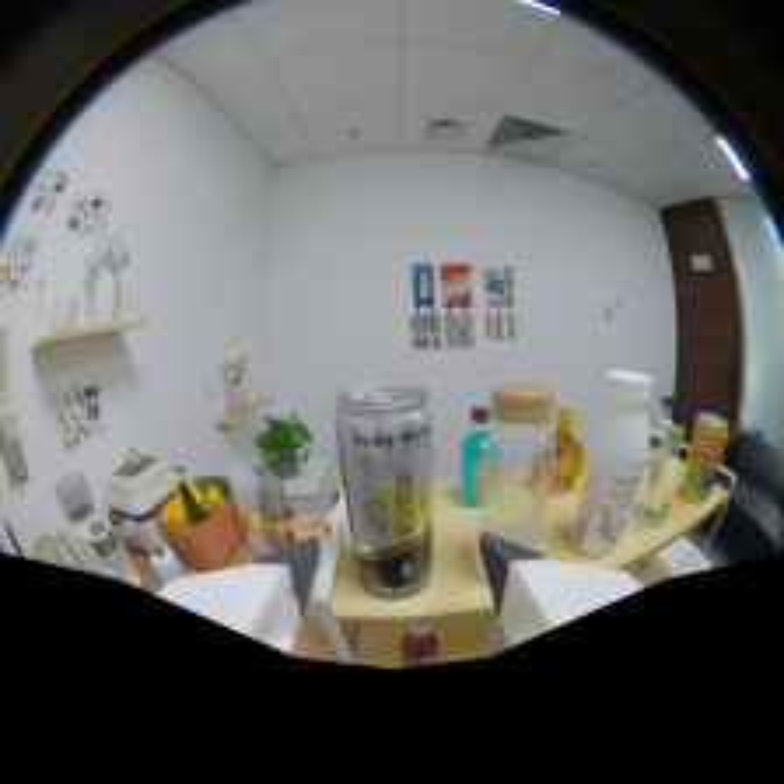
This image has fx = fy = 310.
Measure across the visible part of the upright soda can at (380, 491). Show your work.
Physical span ≈ 4.9 cm
Edges: (344, 491), (432, 491)
Span in the image = 432 - 344 = 88 px
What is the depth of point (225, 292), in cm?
130.9
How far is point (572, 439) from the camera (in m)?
0.28
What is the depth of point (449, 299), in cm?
189.6
